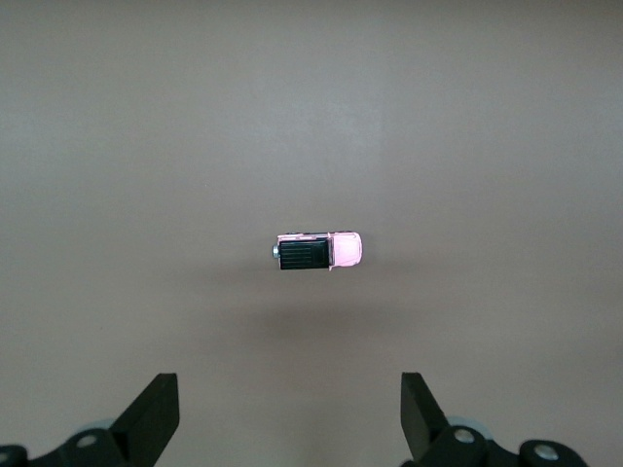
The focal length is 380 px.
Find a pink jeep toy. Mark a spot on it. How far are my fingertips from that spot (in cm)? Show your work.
Where the fingertips would meet: at (290, 380), depth ~ 16.4 cm
Pink jeep toy: at (297, 250), depth ~ 53.9 cm
Ahead = object depth - fingertip depth = 53.9 - 16.4 = 37.5 cm
Right of the fingertips ~ -1.4 cm
Down from the fingertips ~ -4.4 cm
Total distance = sqrt(ahead**2 + right**2 + down**2) = sqrt(37.5**2 + (-1.4)**2 + (-4.4)**2) = 37.8 cm
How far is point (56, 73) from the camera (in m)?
0.56
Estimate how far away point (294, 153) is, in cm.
56.7
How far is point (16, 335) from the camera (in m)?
0.61
